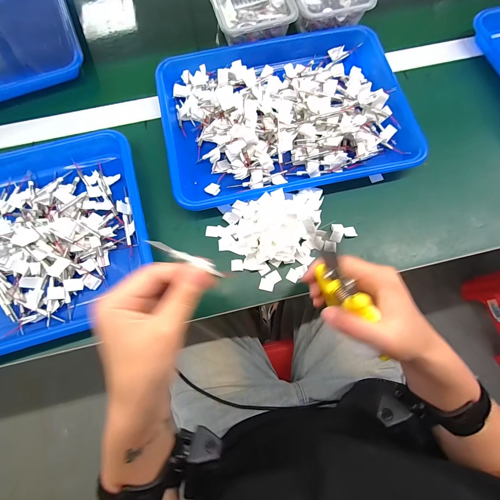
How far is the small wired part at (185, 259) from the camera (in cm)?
20.4
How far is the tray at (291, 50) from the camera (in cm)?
37.4
